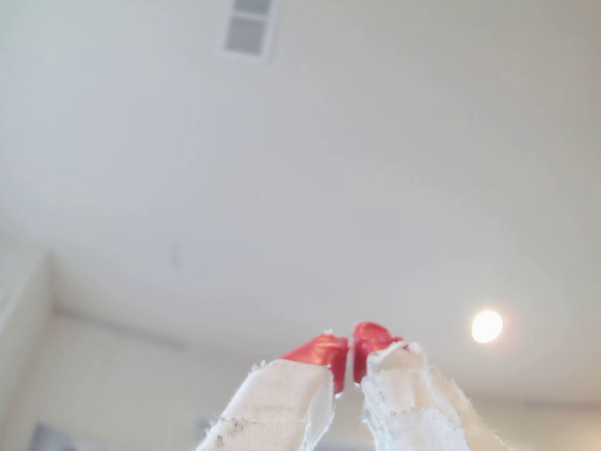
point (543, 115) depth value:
5.8 ft
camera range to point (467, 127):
6.1 ft
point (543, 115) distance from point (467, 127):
1.1 ft
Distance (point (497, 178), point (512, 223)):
0.8 ft
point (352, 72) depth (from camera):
6.0 ft
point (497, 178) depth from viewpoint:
6.4 ft
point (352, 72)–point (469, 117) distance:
1.6 ft
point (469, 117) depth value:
6.1 ft
